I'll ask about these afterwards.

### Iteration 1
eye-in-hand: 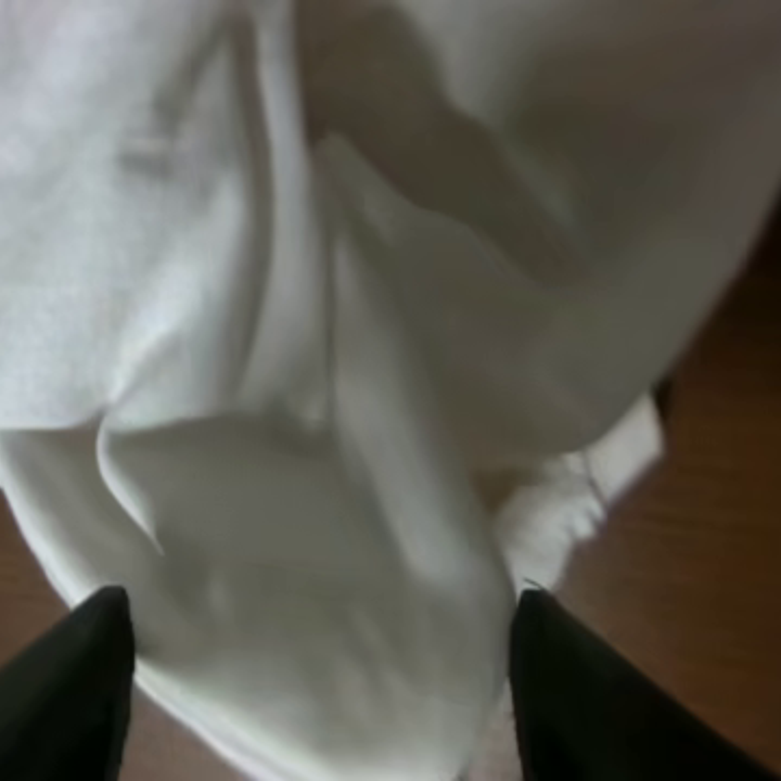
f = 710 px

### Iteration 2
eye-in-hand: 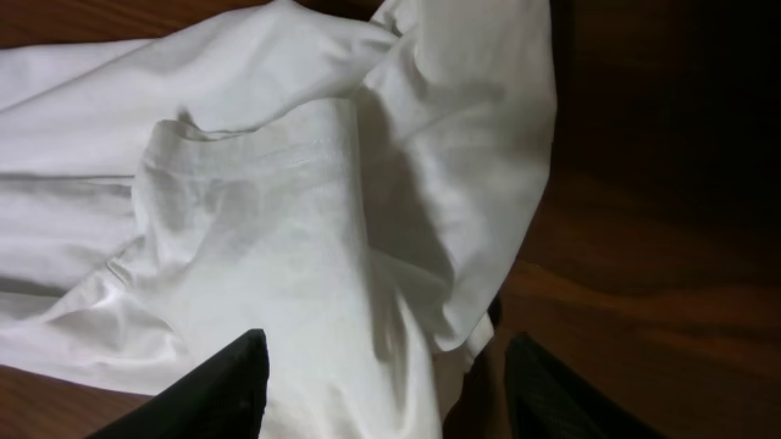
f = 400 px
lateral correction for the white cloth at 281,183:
left
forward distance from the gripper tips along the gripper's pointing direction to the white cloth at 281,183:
2.8 in
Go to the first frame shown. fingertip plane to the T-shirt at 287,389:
2.5 in
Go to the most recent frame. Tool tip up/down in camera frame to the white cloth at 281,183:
up
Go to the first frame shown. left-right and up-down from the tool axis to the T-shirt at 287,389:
left by 0.3 in and up by 0.4 in
